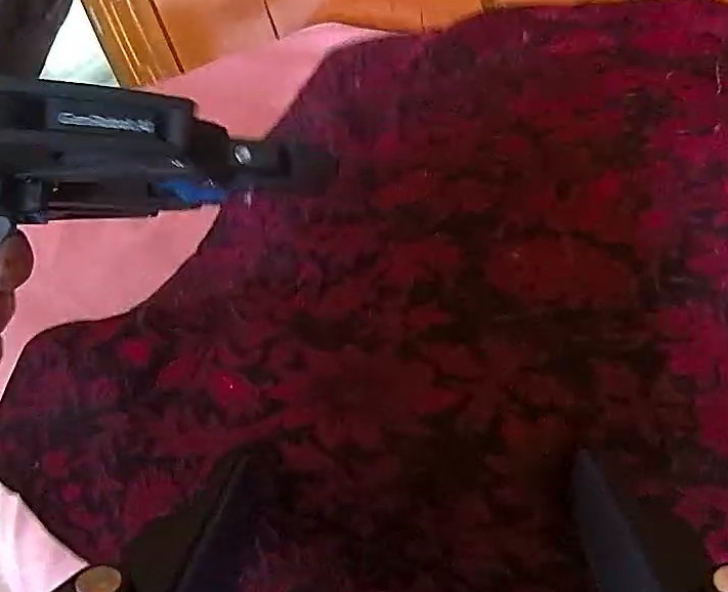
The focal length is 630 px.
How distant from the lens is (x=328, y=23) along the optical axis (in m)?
0.848

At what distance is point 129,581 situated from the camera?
0.081 m

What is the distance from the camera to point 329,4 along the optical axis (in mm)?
809

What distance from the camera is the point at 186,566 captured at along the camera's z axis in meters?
0.089
